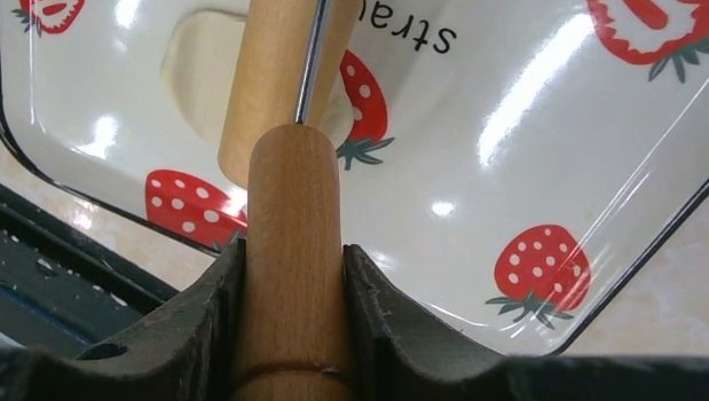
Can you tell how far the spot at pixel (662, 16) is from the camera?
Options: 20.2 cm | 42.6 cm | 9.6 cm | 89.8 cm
20.2 cm
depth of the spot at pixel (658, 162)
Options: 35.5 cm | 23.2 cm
23.2 cm
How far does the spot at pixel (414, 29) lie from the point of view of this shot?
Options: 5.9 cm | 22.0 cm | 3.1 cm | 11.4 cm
22.0 cm
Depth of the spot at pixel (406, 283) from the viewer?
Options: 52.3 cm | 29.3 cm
29.3 cm
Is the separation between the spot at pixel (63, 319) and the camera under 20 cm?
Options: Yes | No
No
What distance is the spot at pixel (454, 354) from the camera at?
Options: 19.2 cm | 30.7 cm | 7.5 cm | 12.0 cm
7.5 cm
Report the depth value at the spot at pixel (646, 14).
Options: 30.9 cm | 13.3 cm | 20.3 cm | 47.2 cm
20.3 cm
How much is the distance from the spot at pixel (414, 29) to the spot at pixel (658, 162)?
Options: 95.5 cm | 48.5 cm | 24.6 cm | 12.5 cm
12.5 cm
